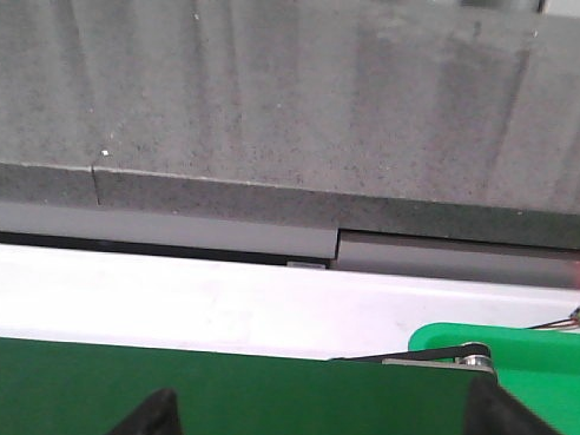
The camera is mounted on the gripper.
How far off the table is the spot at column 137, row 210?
Approx. 4.7 centimeters.

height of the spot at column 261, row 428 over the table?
Approx. 6.9 centimeters.

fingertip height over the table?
Approx. 27.0 centimeters.

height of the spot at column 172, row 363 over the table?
Approx. 6.9 centimeters.

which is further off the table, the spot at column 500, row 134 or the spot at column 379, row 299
The spot at column 500, row 134.

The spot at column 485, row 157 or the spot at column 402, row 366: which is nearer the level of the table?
The spot at column 402, row 366.

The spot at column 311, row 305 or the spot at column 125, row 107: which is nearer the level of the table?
The spot at column 311, row 305.

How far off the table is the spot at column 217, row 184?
Approx. 9.1 centimeters.

